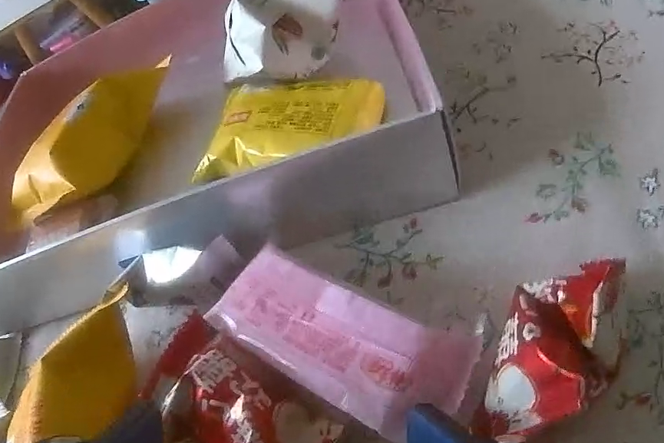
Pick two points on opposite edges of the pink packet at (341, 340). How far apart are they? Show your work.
True size: about 3.3 cm
Opposite edges: (318, 395), (362, 295)
Apparent size = sqrt((362 - 318)^2 + (395 - 295)^2) = 109 px
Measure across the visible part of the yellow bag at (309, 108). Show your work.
True size: about 7.9 cm
Opposite edges: (214, 137), (382, 87)
Apparent size = sqrt((382 - 214)^2 + (137 - 87)^2) = 175 px
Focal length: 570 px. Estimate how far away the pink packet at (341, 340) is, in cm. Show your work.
Distance from the camera = focal length * true size / apparent size = 570 * 3.3 / 109 = 17.3 cm
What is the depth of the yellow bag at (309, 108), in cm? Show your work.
Distance from the camera = focal length * true size / apparent size = 570 * 7.9 / 175 = 25.7 cm
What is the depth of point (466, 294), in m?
0.193
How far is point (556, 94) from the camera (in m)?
0.227
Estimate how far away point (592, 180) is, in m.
0.197
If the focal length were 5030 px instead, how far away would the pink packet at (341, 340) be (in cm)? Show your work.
Distance from the camera = focal length * true size / apparent size = 5030 * 3.3 / 109 = 152.3 cm
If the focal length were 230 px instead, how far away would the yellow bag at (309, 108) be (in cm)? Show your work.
Distance from the camera = focal length * true size / apparent size = 230 * 7.9 / 175 = 10.4 cm
